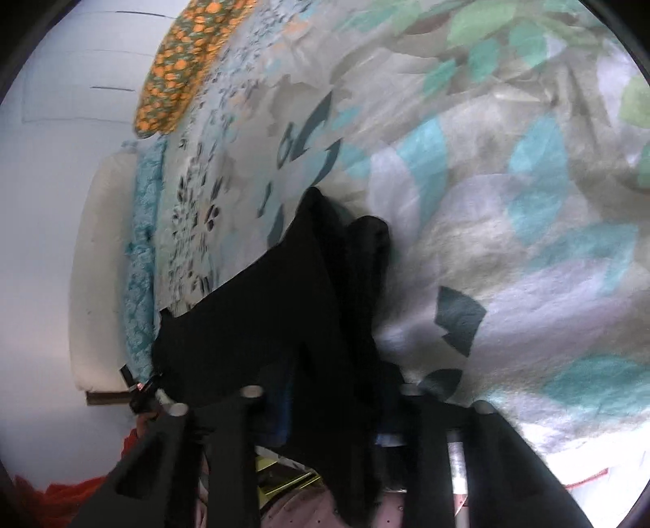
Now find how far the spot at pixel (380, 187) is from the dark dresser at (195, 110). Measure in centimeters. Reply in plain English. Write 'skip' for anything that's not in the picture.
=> skip
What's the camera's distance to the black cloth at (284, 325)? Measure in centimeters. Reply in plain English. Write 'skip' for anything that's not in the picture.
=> Measured from the camera, the black cloth at (284, 325) is 13.5 cm away.
